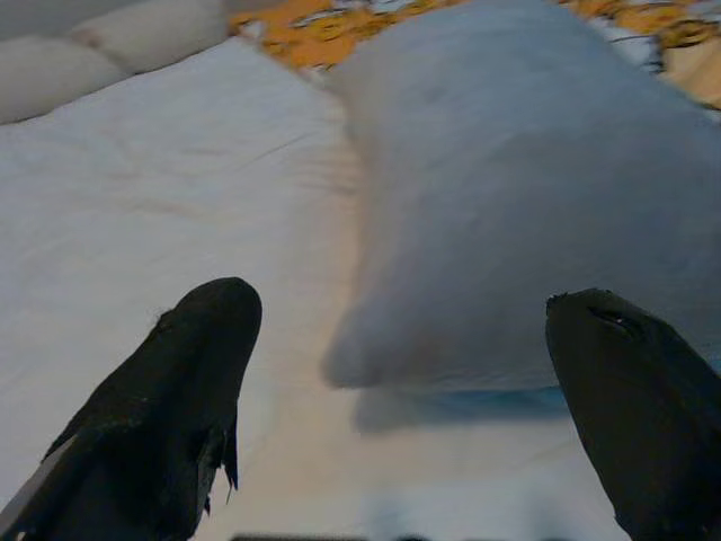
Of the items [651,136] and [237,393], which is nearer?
[237,393]

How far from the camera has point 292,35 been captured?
0.867 metres

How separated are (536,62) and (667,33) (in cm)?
31.3

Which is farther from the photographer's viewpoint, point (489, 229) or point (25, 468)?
point (25, 468)

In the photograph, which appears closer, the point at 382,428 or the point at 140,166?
the point at 382,428

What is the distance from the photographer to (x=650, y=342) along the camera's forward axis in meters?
0.072

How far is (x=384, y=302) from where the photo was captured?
0.743 feet

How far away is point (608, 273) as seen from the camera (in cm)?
20.5

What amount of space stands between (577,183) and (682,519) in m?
0.178

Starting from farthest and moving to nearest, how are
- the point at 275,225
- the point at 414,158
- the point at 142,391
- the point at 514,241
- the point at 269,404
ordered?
1. the point at 275,225
2. the point at 269,404
3. the point at 414,158
4. the point at 514,241
5. the point at 142,391

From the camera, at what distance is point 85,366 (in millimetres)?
369

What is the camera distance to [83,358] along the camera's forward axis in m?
0.376

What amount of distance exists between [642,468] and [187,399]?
6.9cm

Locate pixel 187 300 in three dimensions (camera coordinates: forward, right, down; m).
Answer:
(0.088, -0.034, 0.005)

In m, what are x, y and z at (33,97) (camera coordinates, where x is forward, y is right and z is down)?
(0.850, -0.611, -0.327)

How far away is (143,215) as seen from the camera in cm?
52.2

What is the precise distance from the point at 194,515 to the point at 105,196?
1.963 ft

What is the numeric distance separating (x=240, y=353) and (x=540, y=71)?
0.248 meters

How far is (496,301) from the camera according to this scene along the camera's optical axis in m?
0.211

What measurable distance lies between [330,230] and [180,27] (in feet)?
2.432

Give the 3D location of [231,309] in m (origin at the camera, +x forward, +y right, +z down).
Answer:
(0.087, -0.025, 0.007)

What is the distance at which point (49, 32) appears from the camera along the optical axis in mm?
913

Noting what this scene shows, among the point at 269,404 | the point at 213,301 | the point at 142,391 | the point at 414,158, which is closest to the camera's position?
the point at 142,391
